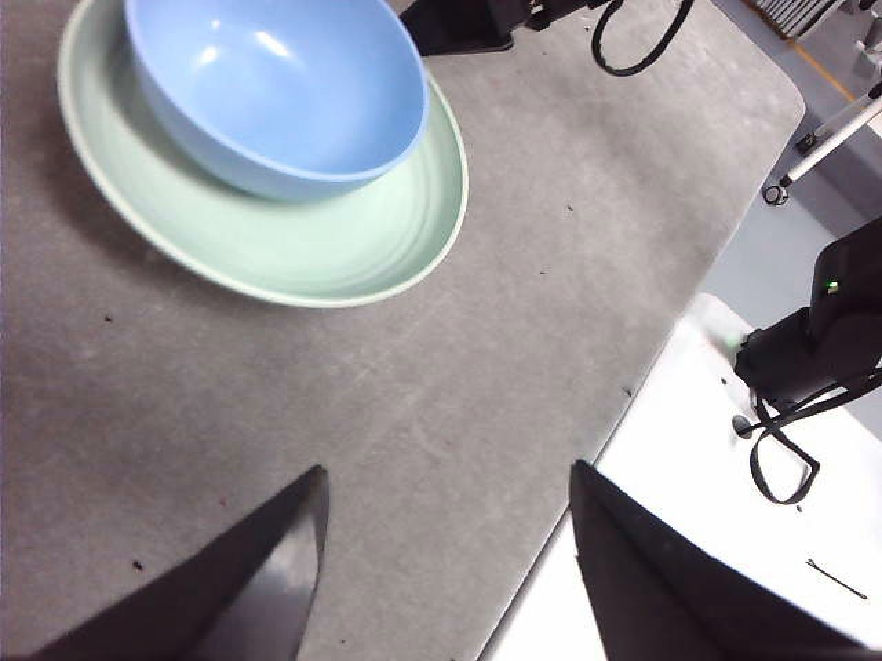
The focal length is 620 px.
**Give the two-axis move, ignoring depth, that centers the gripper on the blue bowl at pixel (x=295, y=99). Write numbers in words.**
left: ten centimetres, then up: seven centimetres

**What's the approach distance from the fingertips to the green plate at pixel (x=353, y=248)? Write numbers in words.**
twenty-seven centimetres

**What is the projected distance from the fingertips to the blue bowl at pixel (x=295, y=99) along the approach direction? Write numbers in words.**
thirty-one centimetres

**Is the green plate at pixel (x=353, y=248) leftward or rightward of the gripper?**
left

